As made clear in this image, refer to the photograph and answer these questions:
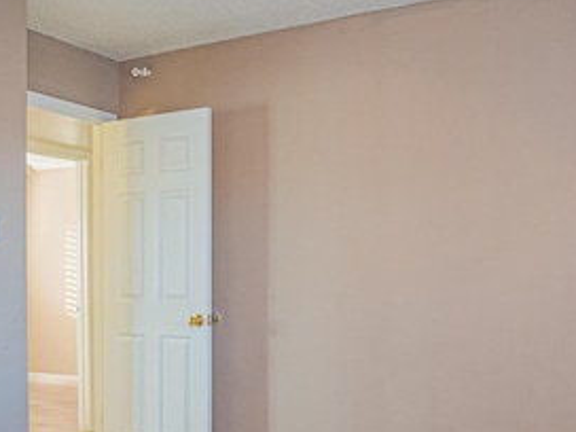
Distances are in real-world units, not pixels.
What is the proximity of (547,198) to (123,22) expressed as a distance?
2304 millimetres

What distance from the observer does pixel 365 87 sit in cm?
358

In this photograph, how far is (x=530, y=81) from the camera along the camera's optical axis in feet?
10.3

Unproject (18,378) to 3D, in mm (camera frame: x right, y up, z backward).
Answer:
(-1223, -750, -3347)

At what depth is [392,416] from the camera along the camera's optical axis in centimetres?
337

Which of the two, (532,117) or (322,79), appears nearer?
(532,117)

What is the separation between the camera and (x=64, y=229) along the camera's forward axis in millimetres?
8010

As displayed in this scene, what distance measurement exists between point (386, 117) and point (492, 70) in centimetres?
55

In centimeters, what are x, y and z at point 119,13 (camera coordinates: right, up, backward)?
(-81, 98, -373)

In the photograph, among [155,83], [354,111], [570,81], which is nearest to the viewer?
[570,81]

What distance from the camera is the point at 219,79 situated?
13.4 ft

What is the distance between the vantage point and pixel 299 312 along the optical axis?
12.1ft

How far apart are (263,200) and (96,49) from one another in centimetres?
137

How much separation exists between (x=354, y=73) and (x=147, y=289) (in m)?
1.64

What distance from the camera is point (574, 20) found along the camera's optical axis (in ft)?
10.0

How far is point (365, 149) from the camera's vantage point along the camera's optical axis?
3562 mm

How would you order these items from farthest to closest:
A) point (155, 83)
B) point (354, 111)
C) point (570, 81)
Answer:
point (155, 83), point (354, 111), point (570, 81)

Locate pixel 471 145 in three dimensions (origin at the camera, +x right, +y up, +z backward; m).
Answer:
(0.85, 0.33, -3.26)

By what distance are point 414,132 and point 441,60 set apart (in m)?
0.35

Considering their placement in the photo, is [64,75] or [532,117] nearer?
[532,117]

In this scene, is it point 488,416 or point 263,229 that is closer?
point 488,416

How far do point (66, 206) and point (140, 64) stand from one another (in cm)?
400

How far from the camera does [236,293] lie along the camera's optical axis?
3.92m
